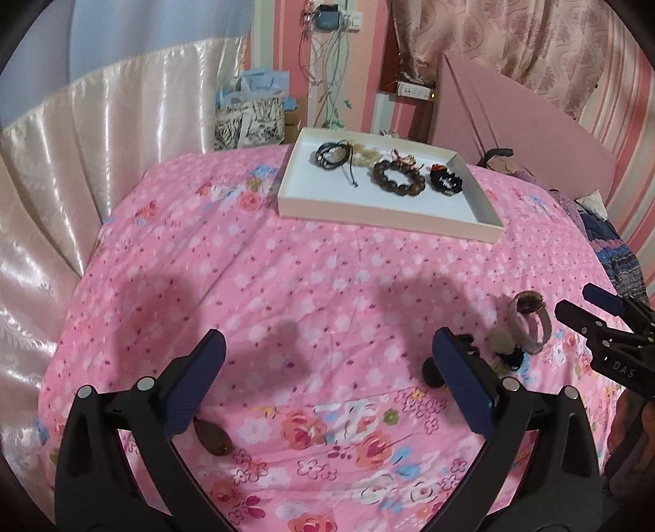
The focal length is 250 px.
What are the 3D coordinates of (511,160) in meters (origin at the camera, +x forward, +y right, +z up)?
(0.926, 0.903, 0.494)

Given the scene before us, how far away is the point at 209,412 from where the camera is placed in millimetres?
166

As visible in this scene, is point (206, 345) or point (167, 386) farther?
point (206, 345)

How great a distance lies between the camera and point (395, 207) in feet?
1.166

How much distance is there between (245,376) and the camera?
192 mm

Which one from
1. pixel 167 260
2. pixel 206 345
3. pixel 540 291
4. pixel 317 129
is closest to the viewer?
pixel 206 345

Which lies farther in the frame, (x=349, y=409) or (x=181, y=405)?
(x=349, y=409)

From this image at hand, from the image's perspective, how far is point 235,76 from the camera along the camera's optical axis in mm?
775

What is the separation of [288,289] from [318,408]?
0.120 meters

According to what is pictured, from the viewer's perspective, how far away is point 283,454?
152 millimetres

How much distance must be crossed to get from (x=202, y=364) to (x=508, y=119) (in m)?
1.373

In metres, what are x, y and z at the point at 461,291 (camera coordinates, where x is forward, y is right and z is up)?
(0.268, 0.159, -0.036)

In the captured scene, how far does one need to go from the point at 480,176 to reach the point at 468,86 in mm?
678

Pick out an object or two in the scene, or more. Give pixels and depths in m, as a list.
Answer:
- white tray (388, 214): 0.306 m

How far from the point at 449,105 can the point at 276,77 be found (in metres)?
0.706

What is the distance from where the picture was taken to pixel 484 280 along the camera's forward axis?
28.1 centimetres

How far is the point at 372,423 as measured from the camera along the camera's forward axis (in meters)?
0.174

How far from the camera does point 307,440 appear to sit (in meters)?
0.162
